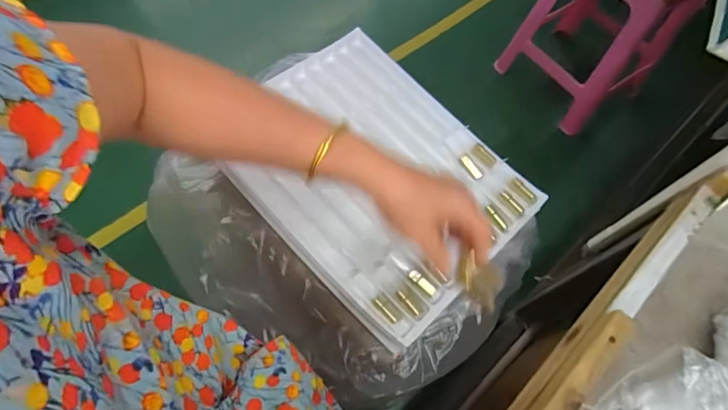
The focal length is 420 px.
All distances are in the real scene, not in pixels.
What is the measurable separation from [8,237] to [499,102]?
1433 millimetres

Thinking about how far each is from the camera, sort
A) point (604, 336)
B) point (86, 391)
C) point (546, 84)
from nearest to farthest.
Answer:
point (86, 391), point (604, 336), point (546, 84)

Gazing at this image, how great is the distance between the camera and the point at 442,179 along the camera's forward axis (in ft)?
1.105

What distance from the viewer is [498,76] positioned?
4.647 ft

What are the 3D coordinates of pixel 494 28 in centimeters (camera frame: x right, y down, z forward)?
(43.8, -59.1, 140.9)

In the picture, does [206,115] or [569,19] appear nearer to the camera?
[206,115]

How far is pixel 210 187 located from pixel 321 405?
1.142 ft

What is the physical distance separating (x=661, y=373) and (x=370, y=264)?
1.040ft

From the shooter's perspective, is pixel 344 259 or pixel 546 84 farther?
pixel 546 84

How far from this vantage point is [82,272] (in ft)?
0.873

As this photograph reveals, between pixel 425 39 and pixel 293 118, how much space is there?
1270 millimetres

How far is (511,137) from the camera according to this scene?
4.531 feet

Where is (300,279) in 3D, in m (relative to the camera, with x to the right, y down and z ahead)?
(-0.087, 0.103, 0.580)

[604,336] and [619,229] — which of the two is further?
[619,229]

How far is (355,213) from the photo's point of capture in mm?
552

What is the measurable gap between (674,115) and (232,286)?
4.094 ft

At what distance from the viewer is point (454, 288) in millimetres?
531

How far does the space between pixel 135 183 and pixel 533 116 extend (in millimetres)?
1270

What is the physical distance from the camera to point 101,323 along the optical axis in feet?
0.869

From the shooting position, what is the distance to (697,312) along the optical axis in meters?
0.389

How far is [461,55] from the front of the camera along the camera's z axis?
4.715 feet

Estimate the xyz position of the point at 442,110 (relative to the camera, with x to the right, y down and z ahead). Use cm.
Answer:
(12.3, -14.7, 65.8)

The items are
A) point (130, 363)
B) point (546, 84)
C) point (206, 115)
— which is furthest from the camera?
point (546, 84)
